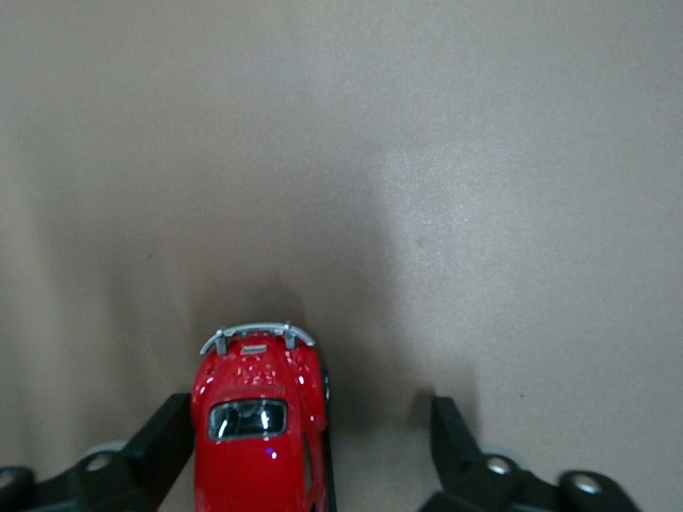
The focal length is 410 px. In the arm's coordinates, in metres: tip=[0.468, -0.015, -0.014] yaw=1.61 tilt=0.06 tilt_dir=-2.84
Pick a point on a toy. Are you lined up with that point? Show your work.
Toy: pixel (258, 428)
Spot straight below the gripper: (316, 407)
Error right in the picture ≈ -0.013 m
Error up in the picture ≈ 0.014 m (measured parallel to the ground, though from here the point appears below the landing spot)
Picture right, in the arm's axes = (cos(yaw), sin(yaw)) = (cos(1.61), sin(1.61)) = (-0.039, 0.999)
Picture up, in the arm's axes = (-sin(yaw), cos(yaw)) = (-0.999, -0.039)
Move = error right · picture right + error up · picture up = -0.013 · (-0.039, 0.999) + 0.014 · (-0.999, -0.039) = (-0.013, -0.014) m
New position = tip + move = (0.468, -0.015) + (-0.013, -0.014) = (0.455, -0.029) m
Length of the move = √((-0.013)² + (-0.014)²) = 0.019 m
Lined up (within 0.02 m)? 0.019 < 0.02, so yes
